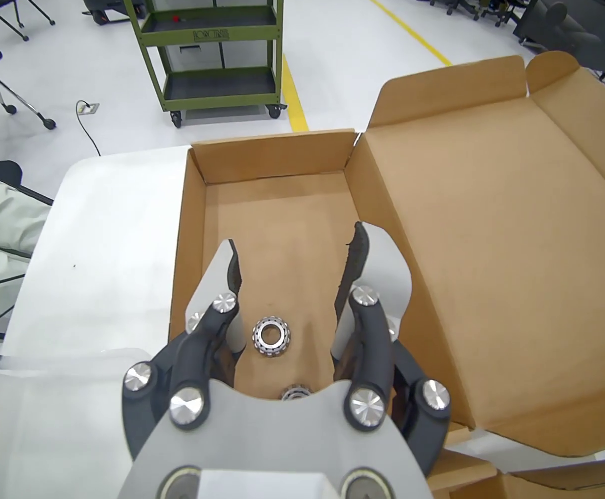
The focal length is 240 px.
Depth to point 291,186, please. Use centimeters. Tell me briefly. Estimated at 32.9 cm.
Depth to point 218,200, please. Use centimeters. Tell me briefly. Estimated at 31.3 cm.
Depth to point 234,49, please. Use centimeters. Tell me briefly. Estimated at 128.2 cm.
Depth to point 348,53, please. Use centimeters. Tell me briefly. Estimated at 182.3 cm.
